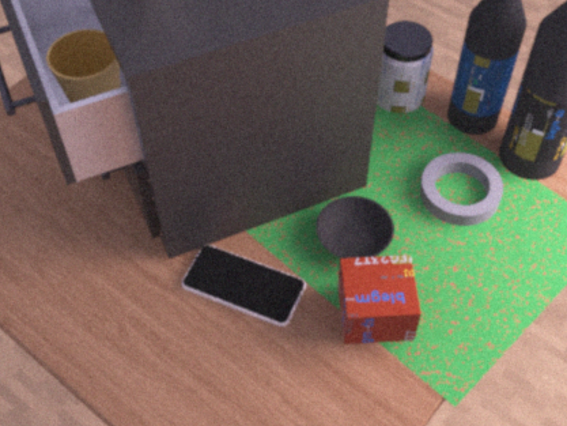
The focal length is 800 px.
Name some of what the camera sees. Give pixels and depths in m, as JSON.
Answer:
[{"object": "cup", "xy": [83, 61], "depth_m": 0.981}, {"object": "bottle", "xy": [490, 48], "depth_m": 1.058}, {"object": "phone", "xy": [244, 285], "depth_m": 1.037}]

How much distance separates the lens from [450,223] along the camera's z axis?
1100 mm

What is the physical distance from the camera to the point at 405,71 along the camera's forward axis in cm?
114.4

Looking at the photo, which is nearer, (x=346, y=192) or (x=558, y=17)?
(x=558, y=17)

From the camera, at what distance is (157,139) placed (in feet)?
2.899

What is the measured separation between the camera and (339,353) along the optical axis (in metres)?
0.989

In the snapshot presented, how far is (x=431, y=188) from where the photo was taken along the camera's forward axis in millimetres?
1106

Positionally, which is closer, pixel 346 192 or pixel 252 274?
pixel 252 274

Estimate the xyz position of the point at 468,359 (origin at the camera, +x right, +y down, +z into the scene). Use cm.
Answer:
(22.5, 17.9, 98.2)

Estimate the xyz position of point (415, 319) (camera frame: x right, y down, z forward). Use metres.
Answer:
(0.156, 0.125, 0.952)

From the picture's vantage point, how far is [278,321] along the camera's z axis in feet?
3.300

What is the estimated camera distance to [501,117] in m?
1.215

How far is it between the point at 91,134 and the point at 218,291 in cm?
27.5

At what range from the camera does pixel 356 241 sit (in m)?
1.080

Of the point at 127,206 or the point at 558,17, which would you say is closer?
the point at 558,17

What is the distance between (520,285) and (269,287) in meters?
0.324

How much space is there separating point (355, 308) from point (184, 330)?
0.222m

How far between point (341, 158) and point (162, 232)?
0.834 feet
